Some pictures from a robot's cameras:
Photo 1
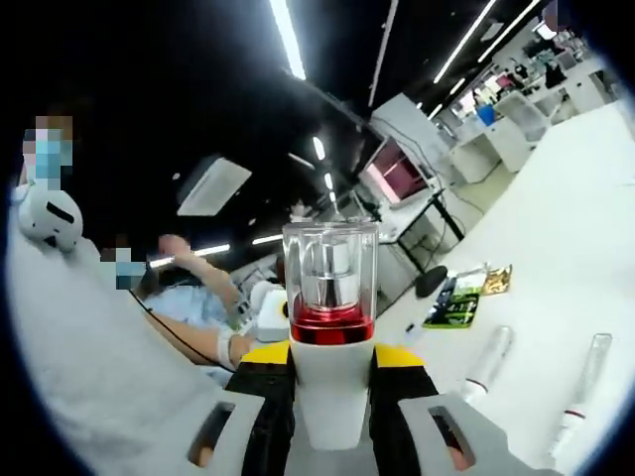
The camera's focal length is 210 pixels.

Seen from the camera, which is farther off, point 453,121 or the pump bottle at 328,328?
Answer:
Point 453,121 is the more distant one.
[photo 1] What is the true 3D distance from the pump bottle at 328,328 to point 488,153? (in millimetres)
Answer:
That's roughly 3826 millimeters.
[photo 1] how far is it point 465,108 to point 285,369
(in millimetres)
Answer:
About 5985 millimeters apart.
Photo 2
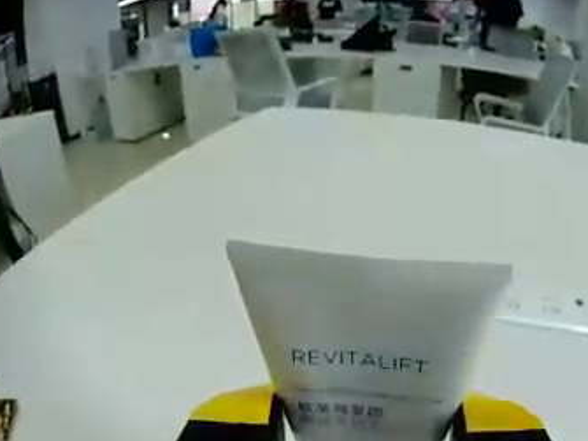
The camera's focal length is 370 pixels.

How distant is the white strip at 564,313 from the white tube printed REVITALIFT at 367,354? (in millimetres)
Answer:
roughly 302 millimeters
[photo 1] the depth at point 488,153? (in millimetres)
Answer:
2429 millimeters.
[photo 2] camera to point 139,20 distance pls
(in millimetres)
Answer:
The depth is 4555 millimeters.
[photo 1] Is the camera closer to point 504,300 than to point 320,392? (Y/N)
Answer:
N.
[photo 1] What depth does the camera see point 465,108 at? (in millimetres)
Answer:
The camera is 3522 millimeters from point 465,108.
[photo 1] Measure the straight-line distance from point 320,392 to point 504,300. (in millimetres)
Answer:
Somewhere around 313 millimeters.
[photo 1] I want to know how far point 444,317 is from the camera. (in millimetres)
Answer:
Estimated at 326 millimeters.
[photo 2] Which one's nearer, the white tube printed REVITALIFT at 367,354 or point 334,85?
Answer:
The white tube printed REVITALIFT at 367,354, I think.
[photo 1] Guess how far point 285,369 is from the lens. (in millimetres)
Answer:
Depth: 75 millimeters.
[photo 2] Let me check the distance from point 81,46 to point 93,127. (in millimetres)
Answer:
Estimated: 953 millimeters.
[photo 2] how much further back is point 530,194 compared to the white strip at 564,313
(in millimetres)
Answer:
197 millimeters more distance.
